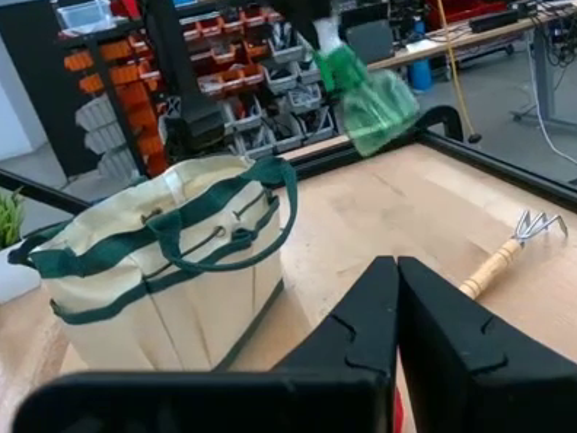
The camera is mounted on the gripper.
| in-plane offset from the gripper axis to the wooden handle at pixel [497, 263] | 12.4 cm right, 14.9 cm down. |
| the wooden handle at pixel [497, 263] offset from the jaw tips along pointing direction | 27.4 cm. |
